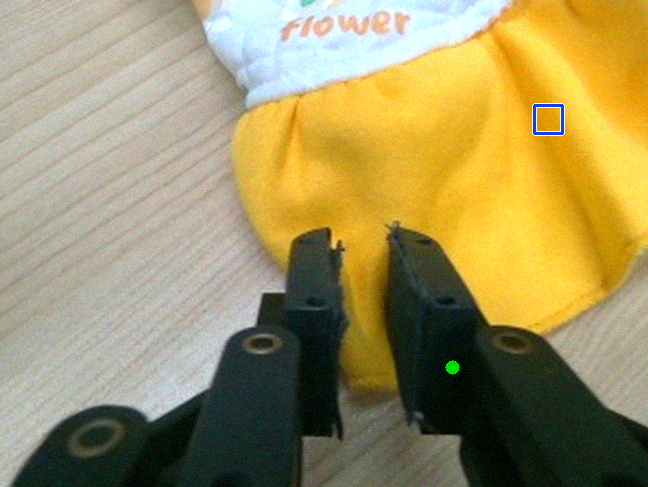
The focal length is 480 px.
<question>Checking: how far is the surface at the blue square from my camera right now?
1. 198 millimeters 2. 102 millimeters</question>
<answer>2</answer>
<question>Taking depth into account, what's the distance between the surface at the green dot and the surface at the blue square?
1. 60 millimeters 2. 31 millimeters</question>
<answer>1</answer>
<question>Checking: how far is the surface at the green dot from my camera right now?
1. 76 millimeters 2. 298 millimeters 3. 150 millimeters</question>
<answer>1</answer>
